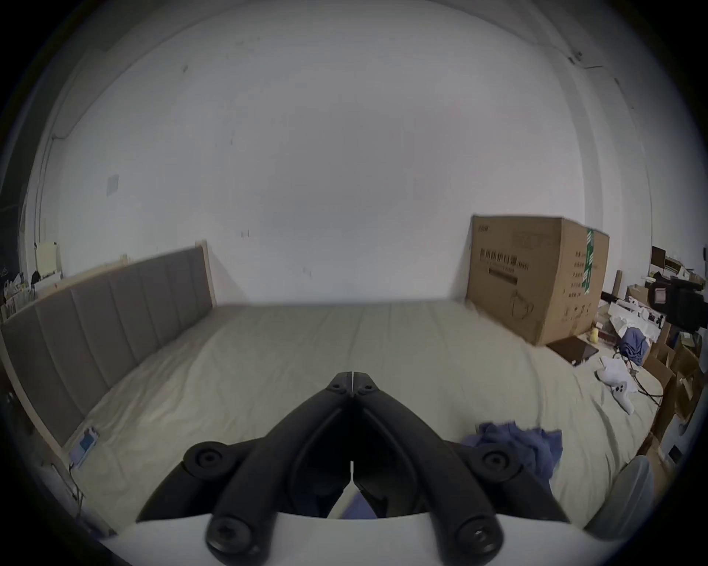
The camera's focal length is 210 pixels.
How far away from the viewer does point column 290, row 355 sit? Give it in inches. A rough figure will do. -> 25 in
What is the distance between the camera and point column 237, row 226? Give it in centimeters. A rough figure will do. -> 98 cm
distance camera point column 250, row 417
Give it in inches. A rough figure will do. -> 15 in
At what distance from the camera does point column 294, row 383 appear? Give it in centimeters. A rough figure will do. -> 50 cm
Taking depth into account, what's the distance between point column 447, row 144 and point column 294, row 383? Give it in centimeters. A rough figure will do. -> 130 cm
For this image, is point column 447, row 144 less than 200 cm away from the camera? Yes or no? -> yes
